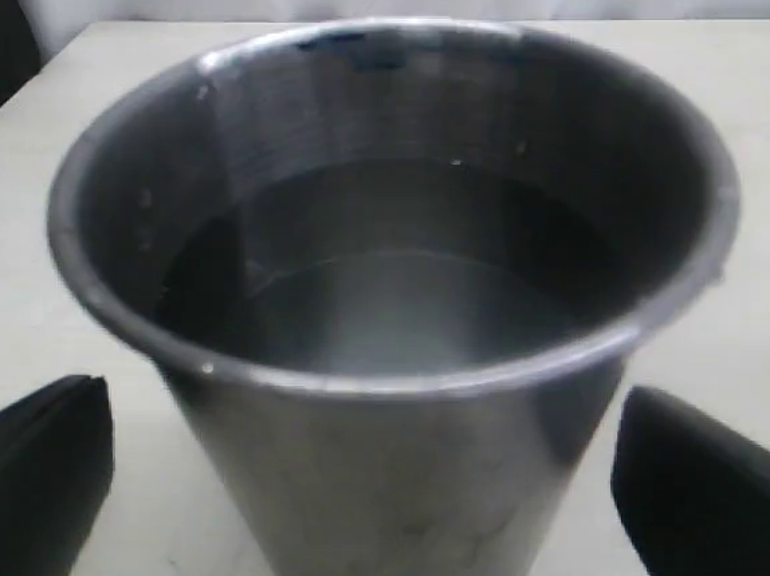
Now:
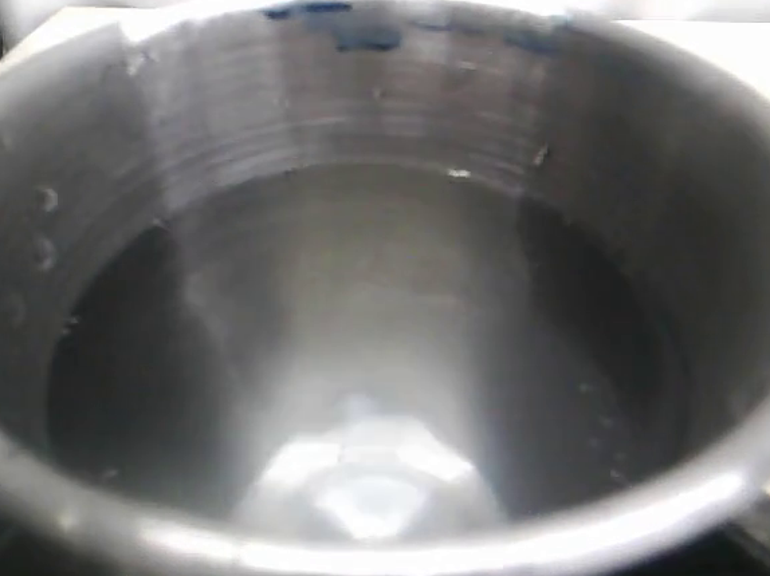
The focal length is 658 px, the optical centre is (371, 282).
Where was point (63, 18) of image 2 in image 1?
[97, 34]
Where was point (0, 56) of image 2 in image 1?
[40, 69]
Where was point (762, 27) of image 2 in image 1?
[756, 26]
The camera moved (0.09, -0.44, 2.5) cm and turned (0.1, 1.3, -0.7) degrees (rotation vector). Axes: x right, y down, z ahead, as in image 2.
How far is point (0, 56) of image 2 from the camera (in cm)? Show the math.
Match in image 1: (40, 69)
Lens distortion: small
With the camera's turn undone = (40, 69) rotated by (-0.1, -1.3, 0.7) degrees = (24, 64)
Disparity in x = 24 - 0 = 24 px
Pixels from centre = 24 - 371 = -347 px
Depth = (focal length × move right - pixels from centre × move ahead) / disparity = (658 × 0.09 - (-347) × 2.5) / 24 = (59.22 - (-867.5)) / 24 = 926.72 / 24 = 38.6 cm
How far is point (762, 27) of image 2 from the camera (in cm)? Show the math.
Match in image 1: (756, 26)
Lens distortion: small
With the camera's turn undone = (756, 26) rotated by (-0.1, -1.3, 0.7) degrees = (739, 35)
Disparity in x = 739 - 762 = -23 px
Pixels from centre = 739 - 371 = 368 px
Depth = (focal length × move right - pixels from centre × move ahead) / disparity = (658 × 0.09 - 368 × 2.5) / (-23) = (59.22 - 920) / (-23) = -860.78 / (-23) = 37.4 cm
